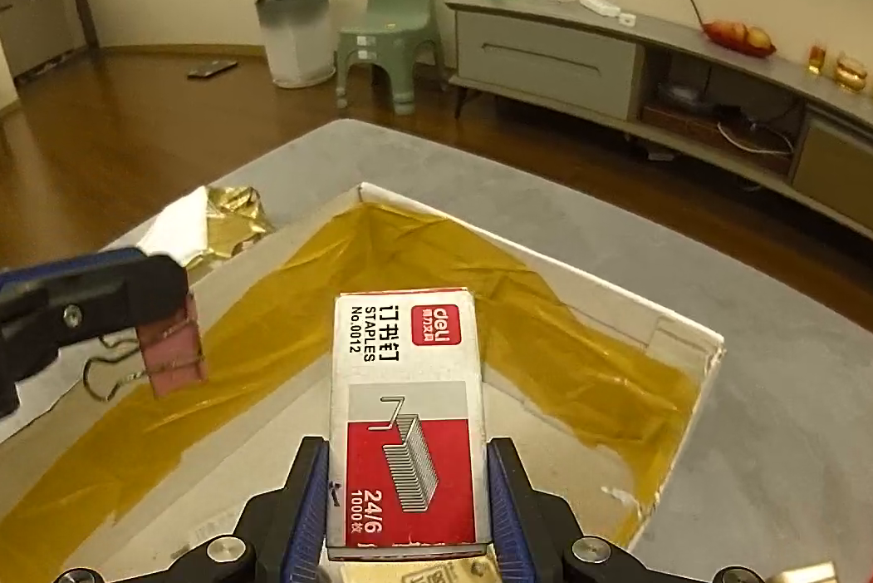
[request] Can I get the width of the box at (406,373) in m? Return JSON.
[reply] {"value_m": 0.036}
